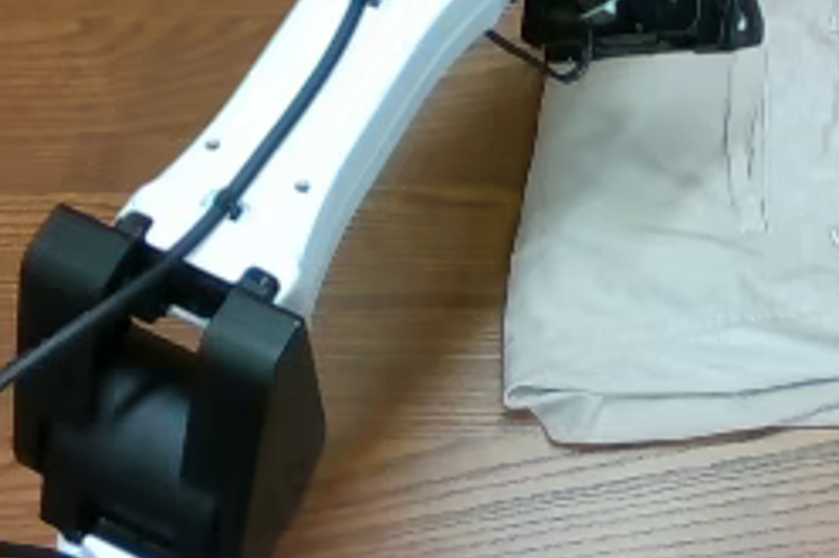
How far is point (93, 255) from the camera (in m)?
0.487
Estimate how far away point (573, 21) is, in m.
0.753
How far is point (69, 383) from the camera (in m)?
0.508
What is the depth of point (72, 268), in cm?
48.5
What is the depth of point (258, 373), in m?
0.473
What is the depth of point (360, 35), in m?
0.534
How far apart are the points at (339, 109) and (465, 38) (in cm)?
7.5
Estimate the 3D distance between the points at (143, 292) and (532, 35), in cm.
29.2
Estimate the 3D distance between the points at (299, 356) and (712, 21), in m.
0.323
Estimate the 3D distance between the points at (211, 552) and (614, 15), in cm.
32.4
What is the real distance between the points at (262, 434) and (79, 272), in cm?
7.7
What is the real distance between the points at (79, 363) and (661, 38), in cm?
33.7
